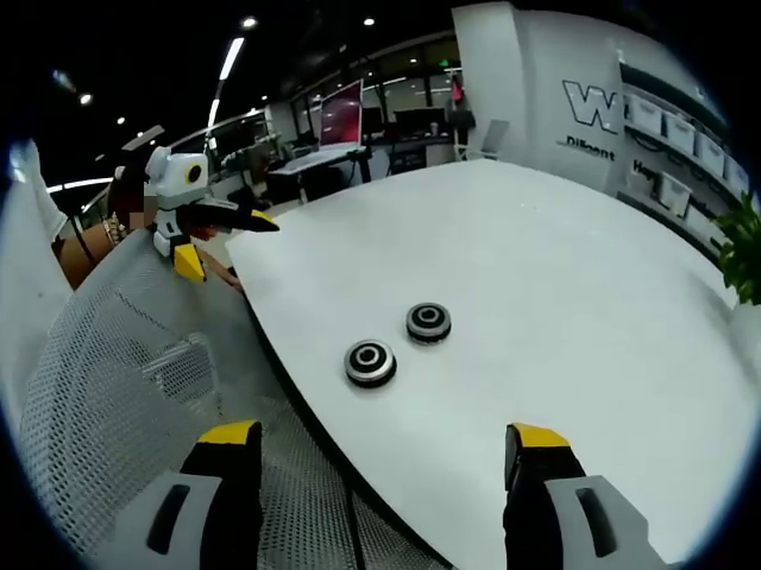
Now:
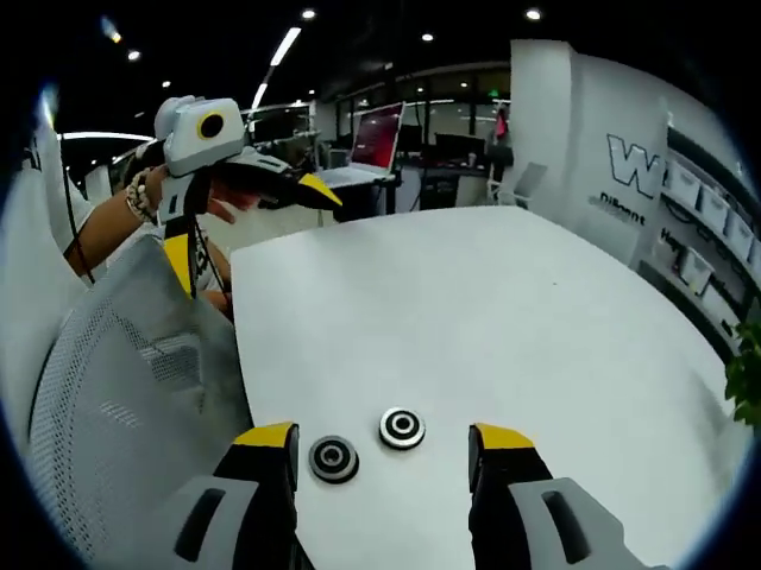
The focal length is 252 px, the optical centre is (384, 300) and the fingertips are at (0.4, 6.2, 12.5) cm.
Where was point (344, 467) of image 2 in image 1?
[381, 365]
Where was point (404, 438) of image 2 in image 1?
[433, 327]
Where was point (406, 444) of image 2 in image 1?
[435, 334]
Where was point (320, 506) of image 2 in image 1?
[359, 420]
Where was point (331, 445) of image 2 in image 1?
[366, 347]
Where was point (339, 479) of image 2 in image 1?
[376, 381]
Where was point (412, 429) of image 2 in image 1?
[438, 318]
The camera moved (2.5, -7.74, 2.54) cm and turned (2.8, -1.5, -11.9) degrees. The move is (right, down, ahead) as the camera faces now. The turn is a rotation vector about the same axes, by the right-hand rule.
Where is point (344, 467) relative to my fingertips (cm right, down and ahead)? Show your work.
Same point in image 1: (381, 365)
Lens distortion: too large to triangulate
Depth by eye ≈ 17.7 cm
Right of the camera ≈ -3.3 cm
Down from the camera ≈ 14.1 cm
Offset = (right, down, depth) - fingertips = (-3.3, 14.1, 17.7) - (0.4, 6.2, 12.5) = (-3.7, 7.9, 5.2) cm
Would closing now pinch that exact spot? no
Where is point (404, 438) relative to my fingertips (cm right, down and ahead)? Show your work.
Same point in image 1: (433, 327)
Lens distortion: too large to triangulate
Depth by eye ≈ 19.9 cm
Right of the camera ≈ 1.8 cm
Down from the camera ≈ 12.3 cm
Offset = (right, down, depth) - fingertips = (1.8, 12.3, 19.9) - (0.4, 6.2, 12.5) = (1.4, 6.1, 7.4) cm
Would closing now pinch that exact spot? no
